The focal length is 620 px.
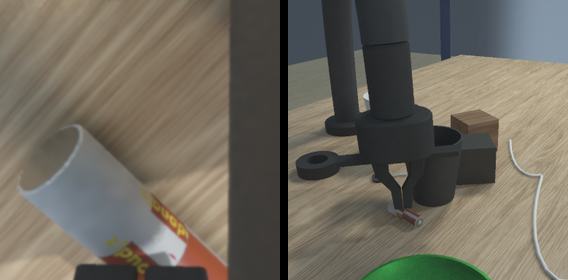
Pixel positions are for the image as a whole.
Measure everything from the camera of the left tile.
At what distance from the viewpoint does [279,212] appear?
0.089 feet

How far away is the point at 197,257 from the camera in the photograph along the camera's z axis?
108mm

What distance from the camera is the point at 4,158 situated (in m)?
0.108

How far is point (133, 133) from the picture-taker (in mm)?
105

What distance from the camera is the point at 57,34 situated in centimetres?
9.5

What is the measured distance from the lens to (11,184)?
111mm

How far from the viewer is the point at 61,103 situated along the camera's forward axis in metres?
0.102
